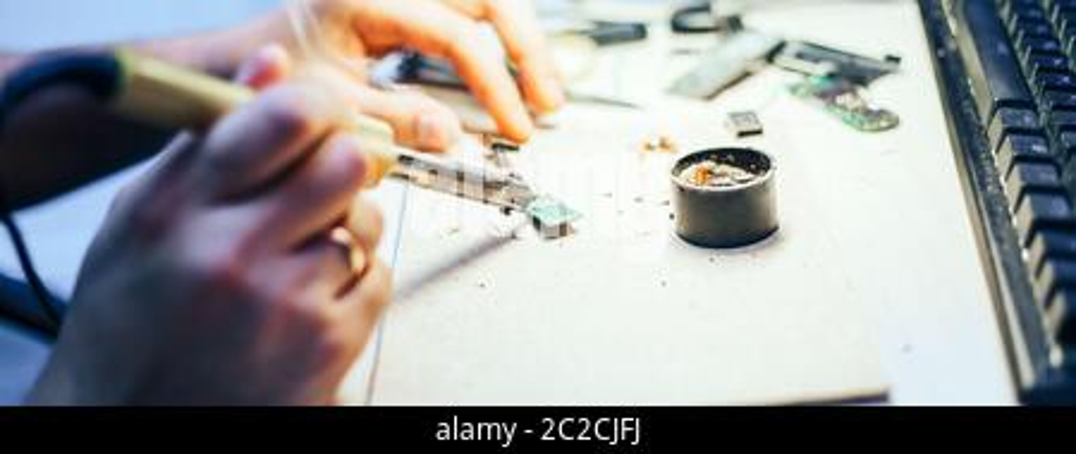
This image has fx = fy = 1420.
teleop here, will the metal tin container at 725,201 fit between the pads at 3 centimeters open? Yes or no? no
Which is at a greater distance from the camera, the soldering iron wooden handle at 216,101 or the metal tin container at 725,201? the metal tin container
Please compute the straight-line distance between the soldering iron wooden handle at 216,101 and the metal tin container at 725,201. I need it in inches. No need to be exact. 8 inches
